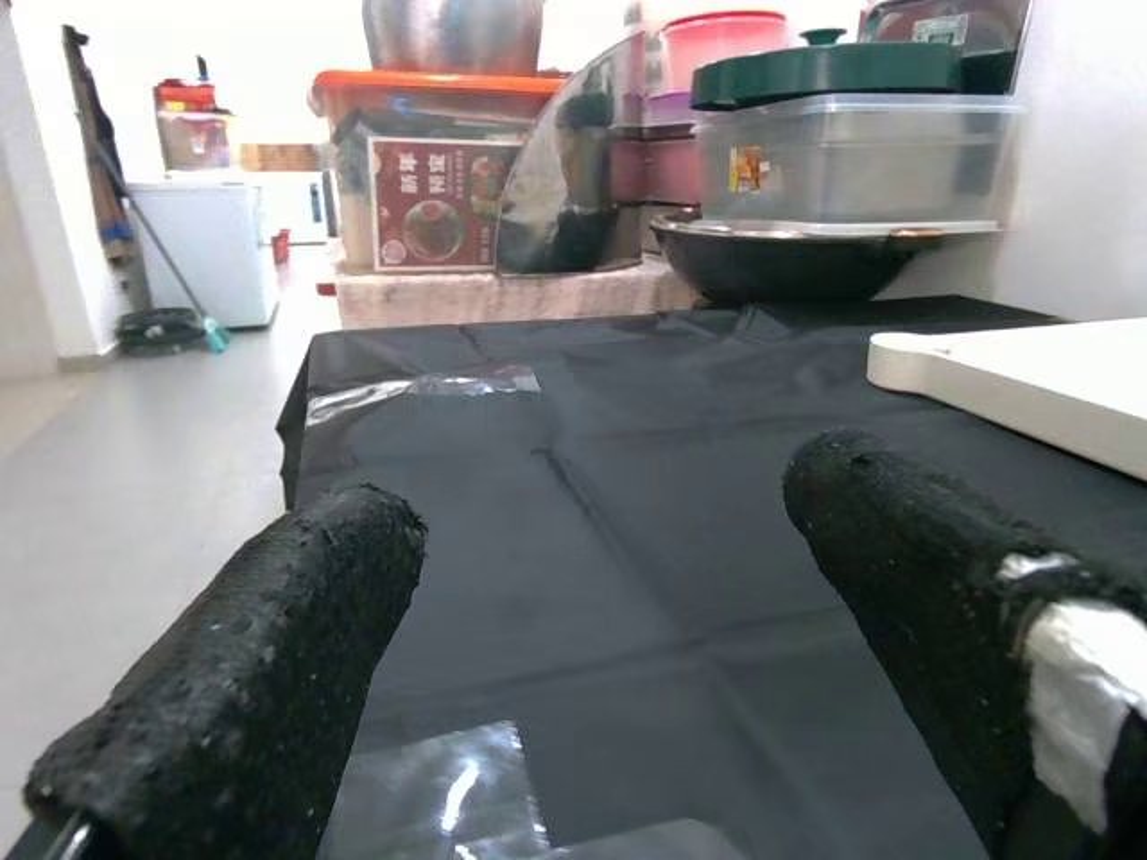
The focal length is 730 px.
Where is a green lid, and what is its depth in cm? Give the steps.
Pixel: (873, 67)
Endpoints: (694, 84), (960, 62)
Size in pixels = √((960 − 694)² + (84 − 62)²) = 267 px
Real size ≈ 29.3 cm
Distance from the camera = focal length × real size / size in pixels = 730 × 29.3 / 267 = 80.1 cm
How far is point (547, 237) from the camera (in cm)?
107.8
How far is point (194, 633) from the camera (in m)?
0.063
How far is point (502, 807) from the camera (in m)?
0.202
